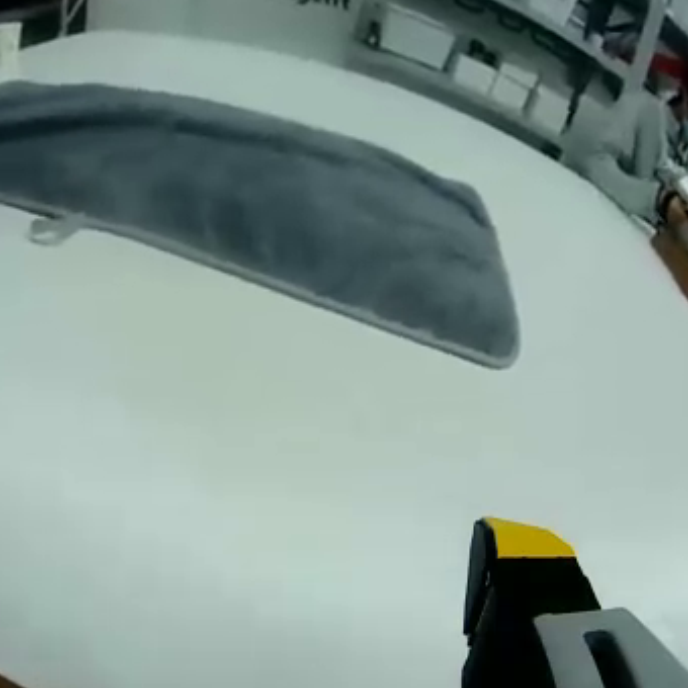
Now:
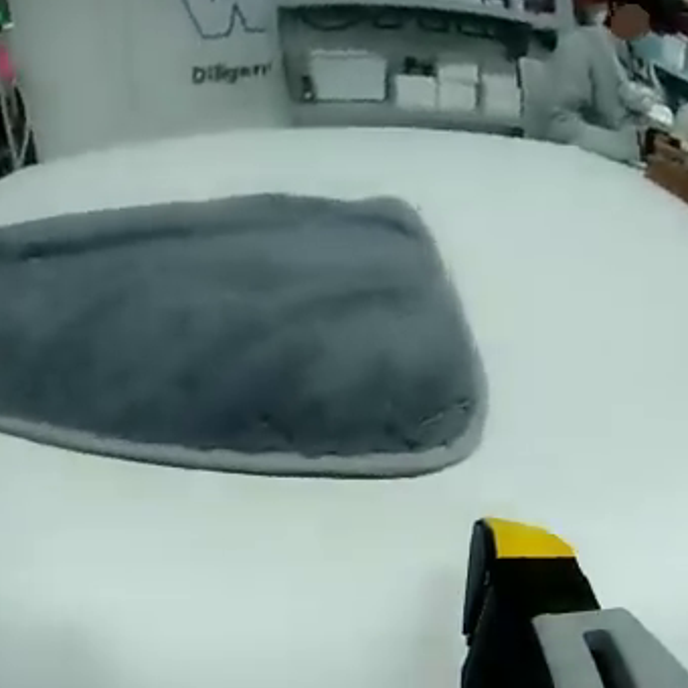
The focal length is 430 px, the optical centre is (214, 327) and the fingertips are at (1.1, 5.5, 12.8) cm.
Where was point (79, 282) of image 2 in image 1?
[242, 168]
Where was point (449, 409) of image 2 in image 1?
[500, 338]
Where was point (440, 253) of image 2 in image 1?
[498, 243]
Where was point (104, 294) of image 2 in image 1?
[262, 183]
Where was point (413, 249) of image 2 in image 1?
[483, 233]
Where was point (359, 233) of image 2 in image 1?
[447, 206]
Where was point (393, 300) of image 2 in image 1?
[471, 263]
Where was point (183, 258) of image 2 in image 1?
[322, 175]
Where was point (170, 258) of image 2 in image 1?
[312, 172]
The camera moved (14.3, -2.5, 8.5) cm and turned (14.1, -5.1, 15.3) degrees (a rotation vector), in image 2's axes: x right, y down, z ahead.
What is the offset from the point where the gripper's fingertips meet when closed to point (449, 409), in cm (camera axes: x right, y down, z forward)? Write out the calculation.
Match in image 1: (500, 338)
Lens distortion: too large to triangulate
Depth by eye ≈ 16.9 cm
Right of the camera ≈ 10.5 cm
Down from the camera ≈ 3.7 cm
From the fingertips = (right, down, depth) - fingertips = (10.5, 3.7, 16.9) - (1.1, 5.5, 12.8) = (9.4, -1.8, 4.1) cm
Between the fingers? no
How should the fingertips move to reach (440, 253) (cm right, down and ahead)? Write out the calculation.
Match in image 1: (498, 243)
Lens distortion: too large to triangulate
Depth by eye ≈ 28.8 cm
Right of the camera ≈ 17.0 cm
Down from the camera ≈ -5.5 cm
From the fingertips = (right, down, depth) - fingertips = (17.0, -5.5, 28.8) - (1.1, 5.5, 12.8) = (15.9, -11.0, 16.0) cm
Between the fingers? no
